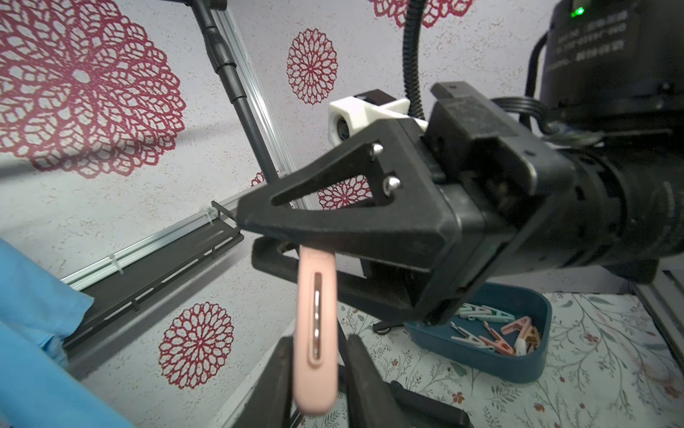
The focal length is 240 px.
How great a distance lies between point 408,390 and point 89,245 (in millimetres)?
573

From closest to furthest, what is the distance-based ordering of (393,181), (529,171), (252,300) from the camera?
(529,171) → (393,181) → (252,300)

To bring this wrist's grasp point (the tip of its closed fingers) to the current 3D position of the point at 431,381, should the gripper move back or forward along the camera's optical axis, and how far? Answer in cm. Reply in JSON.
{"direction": "forward", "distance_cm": 33.9}

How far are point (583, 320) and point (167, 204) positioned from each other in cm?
83.9

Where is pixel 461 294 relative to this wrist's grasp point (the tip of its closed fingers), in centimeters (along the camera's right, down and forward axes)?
(5.7, -1.8, 0.5)

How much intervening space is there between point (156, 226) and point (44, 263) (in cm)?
16.4

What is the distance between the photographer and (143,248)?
469 mm

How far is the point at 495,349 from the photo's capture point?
43.3 centimetres

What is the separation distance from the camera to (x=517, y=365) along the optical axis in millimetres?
358

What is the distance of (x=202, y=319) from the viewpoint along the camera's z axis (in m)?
0.55

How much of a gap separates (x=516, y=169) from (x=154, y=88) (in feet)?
2.27

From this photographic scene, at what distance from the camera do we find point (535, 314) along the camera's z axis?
449mm

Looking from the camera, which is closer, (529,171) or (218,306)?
(529,171)

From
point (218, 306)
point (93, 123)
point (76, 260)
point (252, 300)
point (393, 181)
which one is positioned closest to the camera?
point (393, 181)

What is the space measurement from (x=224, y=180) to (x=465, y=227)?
2.127ft

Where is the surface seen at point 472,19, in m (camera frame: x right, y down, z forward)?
(0.278, -0.339, 0.450)

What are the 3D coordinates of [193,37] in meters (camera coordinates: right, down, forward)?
(-0.345, -0.427, 0.627)

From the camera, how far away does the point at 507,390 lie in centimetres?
37.7

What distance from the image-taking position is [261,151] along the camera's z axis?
0.37 metres

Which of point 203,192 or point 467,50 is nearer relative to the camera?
point 467,50

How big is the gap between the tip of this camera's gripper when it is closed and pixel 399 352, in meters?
0.50

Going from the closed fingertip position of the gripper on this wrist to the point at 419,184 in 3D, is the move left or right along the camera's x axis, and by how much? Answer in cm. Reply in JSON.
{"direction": "right", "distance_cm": 3.3}

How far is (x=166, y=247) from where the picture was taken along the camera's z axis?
0.49 metres

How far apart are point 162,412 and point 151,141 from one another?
0.52 m

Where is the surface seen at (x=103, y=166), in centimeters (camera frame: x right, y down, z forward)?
(-42.3, -8.1, 45.6)

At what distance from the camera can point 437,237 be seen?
77 millimetres

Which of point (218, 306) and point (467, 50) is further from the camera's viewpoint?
point (218, 306)
